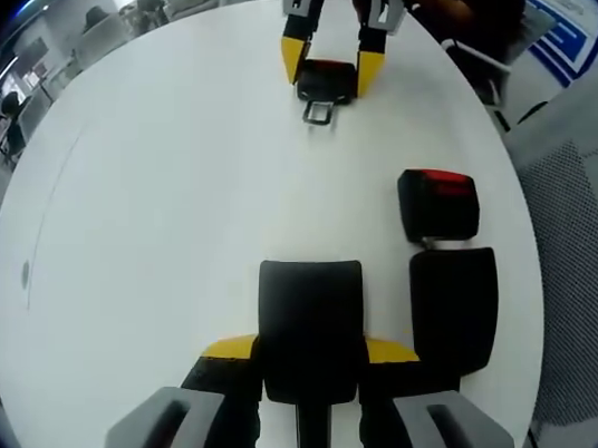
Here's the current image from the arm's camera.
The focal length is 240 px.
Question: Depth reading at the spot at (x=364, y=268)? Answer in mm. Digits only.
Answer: 135

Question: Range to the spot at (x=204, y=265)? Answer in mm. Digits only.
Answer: 141

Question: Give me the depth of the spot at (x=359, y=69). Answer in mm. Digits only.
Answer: 169

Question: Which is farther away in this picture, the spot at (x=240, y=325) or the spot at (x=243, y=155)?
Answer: spot at (x=243, y=155)

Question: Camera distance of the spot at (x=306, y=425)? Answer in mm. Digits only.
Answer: 79

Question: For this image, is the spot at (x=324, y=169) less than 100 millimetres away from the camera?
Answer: no

